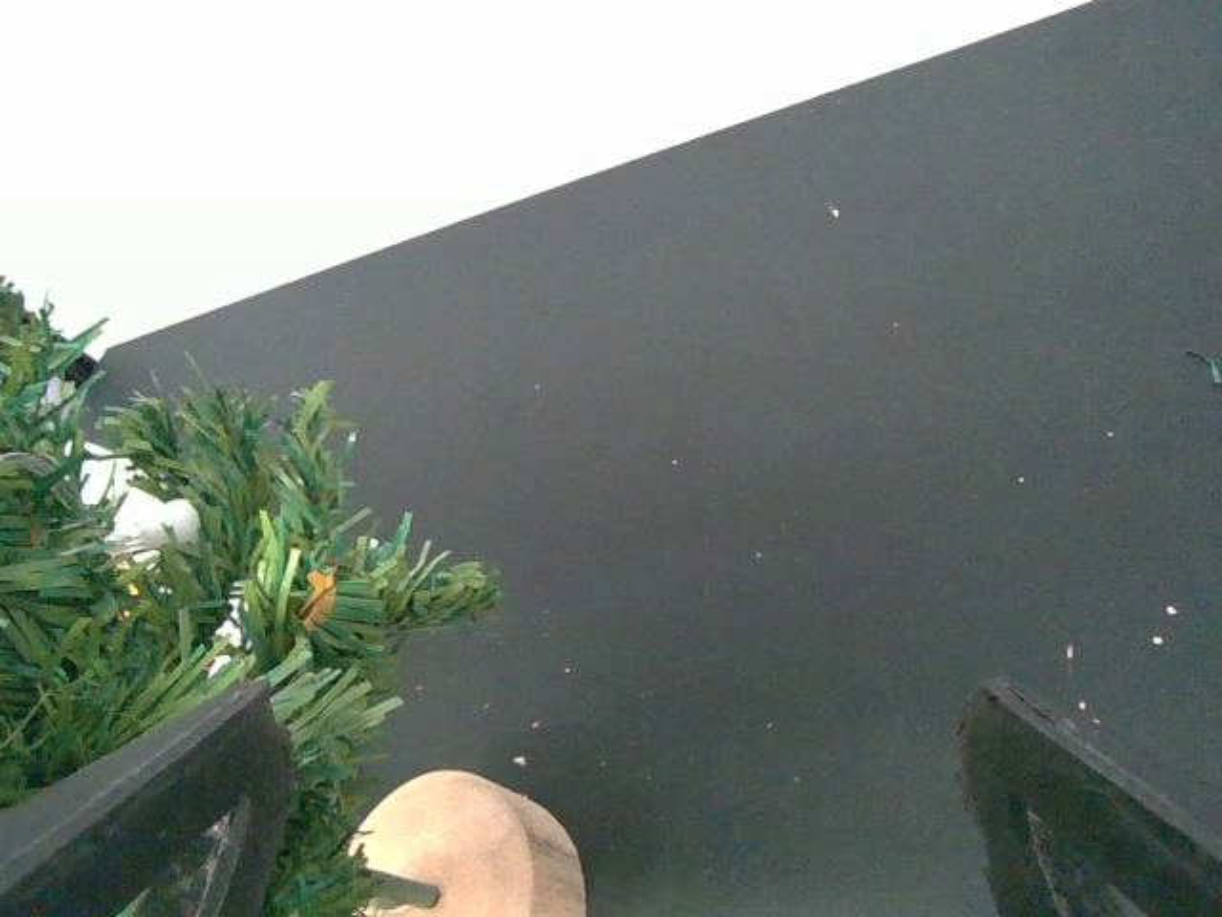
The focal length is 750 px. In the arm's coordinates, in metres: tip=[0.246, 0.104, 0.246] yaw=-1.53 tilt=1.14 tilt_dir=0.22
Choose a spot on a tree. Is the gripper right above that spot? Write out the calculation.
Tree: at (281, 591)
Going straight down, the gripper lands: below the image
Error right in the image ≈ -0.072 m
Error up in the image ≈ 0.034 m
Image right, in the arm's axes = (cos(yaw), sin(yaw)) = (cos(-1.53), sin(-1.53)) = (0.041, -0.999)
Image up, in the arm's axes = (-sin(yaw), cos(yaw)) = (0.999, 0.041)
Move = error right × image right + error up × image up = -0.072 × (0.041, -0.999) + 0.034 × (0.999, 0.041) = (0.031, 0.073) m
Goal = tip + move = (0.246, 0.104) + (0.031, 0.073) = (0.277, 0.177) m
Distance to move = √(0.031² + 0.073²) = 0.079 m
Lined up (within 0.02 m)? 0.079 ≥ 0.02, so no
